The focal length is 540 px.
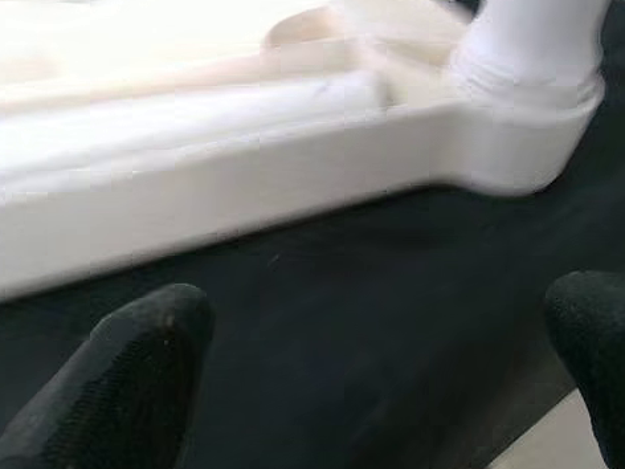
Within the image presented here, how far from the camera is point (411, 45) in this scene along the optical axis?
0.612 feet

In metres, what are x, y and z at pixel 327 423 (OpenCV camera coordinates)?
(0.004, 0.050, 0.139)

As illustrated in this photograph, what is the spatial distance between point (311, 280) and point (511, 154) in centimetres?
8.1

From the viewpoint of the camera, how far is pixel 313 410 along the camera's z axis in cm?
14.0

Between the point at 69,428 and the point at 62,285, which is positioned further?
the point at 62,285

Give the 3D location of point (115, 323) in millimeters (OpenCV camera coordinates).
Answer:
(-29, 13, 81)

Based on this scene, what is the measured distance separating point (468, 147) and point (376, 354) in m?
0.078

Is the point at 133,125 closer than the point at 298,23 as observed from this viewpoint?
Yes

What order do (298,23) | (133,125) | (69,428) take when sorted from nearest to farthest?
(69,428) < (133,125) < (298,23)

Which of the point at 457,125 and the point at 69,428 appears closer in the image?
the point at 69,428

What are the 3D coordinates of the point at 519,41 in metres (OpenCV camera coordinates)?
(0.064, -0.060, 0.159)

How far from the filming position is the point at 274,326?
0.158 meters

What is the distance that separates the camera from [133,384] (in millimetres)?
70

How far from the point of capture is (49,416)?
0.063 meters

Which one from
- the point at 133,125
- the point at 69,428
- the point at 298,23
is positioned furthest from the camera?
the point at 298,23

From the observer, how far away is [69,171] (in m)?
0.140

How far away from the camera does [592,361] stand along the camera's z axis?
0.077 m

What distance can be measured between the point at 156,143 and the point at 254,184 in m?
0.030

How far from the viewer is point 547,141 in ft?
0.565

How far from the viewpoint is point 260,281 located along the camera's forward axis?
0.169m

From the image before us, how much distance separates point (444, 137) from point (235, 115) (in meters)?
0.068

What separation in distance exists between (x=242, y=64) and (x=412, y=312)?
0.096m

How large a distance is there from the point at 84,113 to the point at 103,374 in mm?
107
